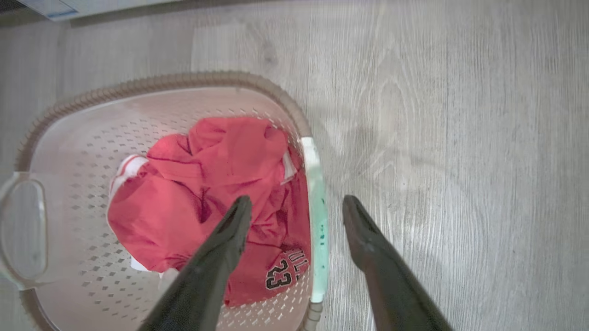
Operator: 200 millimeters — is pixel (361, 69) closer than that to the camera?
Robot: nope
Operator: the depth at pixel (103, 201), in mm?
Robot: 269 millimeters
Operator: Find the distance between pixel (179, 81) and the camera. (Unit: mm)
Robot: 180 millimeters
Operator: Work out whether pixel (527, 111) or pixel (119, 63) is the more distant one.
Robot: pixel (119, 63)
Operator: What's the distance from my viewpoint to pixel (440, 212), in mm?
Robot: 273 millimeters
Operator: Could you estimate how far pixel (509, 238) is from the camera, in mm?
Robot: 255 millimeters
